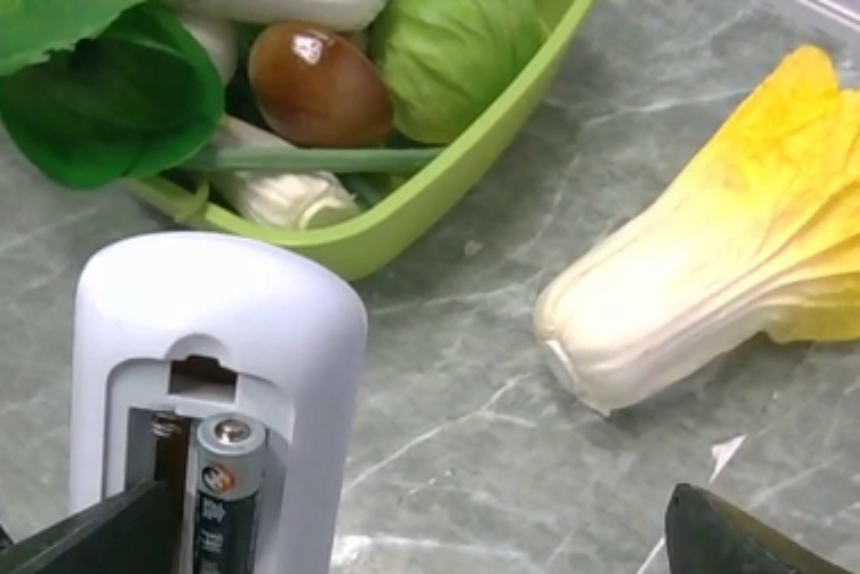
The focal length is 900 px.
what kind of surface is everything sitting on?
it's all on a grey-green surface with pale, marble-like veins.
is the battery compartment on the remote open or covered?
it's open, with the cover off and a battery showing inside.
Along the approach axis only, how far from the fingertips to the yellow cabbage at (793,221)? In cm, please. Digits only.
23.6
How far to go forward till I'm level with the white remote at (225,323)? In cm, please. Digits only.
0.9
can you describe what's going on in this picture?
a green container holding leafy greens, a shiny brown egg-shaped item and other vegetable-like things sits at the top left, with a white device lying back side up below it. a cabbage-like vegetable with a white base and yellow leaves lies on the right. dark gripper fingers poke in at the bottom corners.
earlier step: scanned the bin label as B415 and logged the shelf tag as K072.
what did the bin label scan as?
it scanned as B415.
